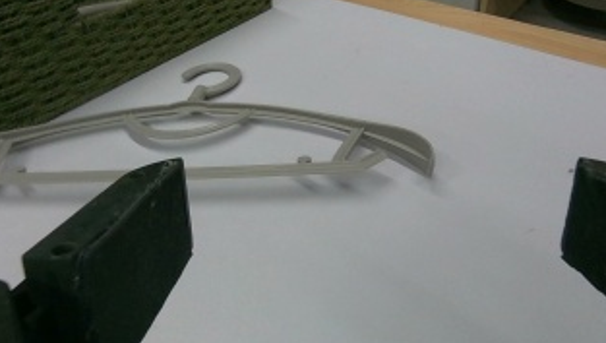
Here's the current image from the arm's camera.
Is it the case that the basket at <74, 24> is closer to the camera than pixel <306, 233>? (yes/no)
No.

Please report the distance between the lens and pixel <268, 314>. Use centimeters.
24.7

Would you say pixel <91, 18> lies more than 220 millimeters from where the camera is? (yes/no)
Yes.

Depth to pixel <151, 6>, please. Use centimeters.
44.2

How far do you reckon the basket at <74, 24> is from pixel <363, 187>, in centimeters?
30.9

